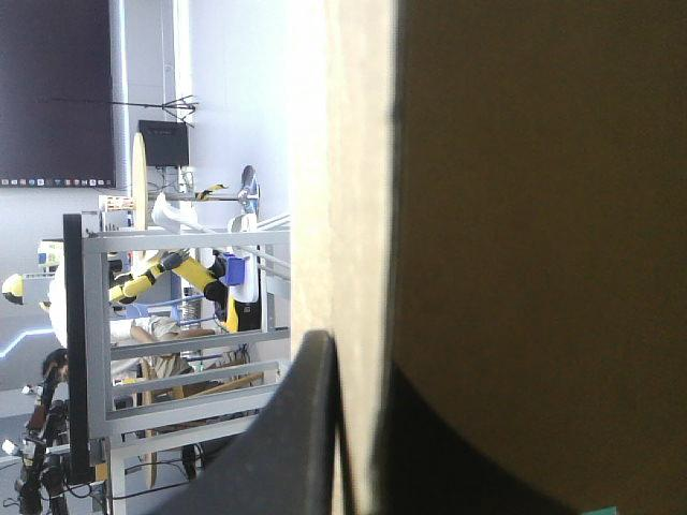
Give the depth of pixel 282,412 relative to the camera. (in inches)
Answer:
approx. 3.3 in
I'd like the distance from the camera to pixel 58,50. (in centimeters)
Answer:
approx. 402.9 cm
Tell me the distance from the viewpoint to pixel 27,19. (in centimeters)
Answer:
approx. 389.8 cm
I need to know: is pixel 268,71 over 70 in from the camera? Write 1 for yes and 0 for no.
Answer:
1
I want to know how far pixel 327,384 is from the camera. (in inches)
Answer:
approx. 3.7 in
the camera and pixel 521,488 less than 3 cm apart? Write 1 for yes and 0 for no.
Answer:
0
